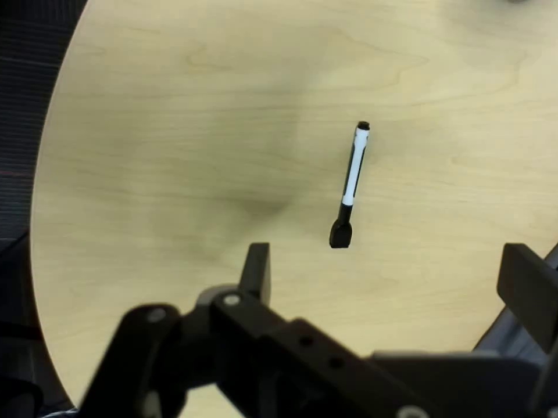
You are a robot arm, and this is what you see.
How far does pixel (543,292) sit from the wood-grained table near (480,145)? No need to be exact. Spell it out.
thirty-two centimetres

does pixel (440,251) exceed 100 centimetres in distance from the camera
no

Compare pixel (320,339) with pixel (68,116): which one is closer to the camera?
pixel (320,339)

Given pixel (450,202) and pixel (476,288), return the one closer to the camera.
pixel (450,202)

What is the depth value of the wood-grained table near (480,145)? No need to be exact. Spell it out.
forty-one centimetres

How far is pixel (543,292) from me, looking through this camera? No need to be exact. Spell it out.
thirteen centimetres

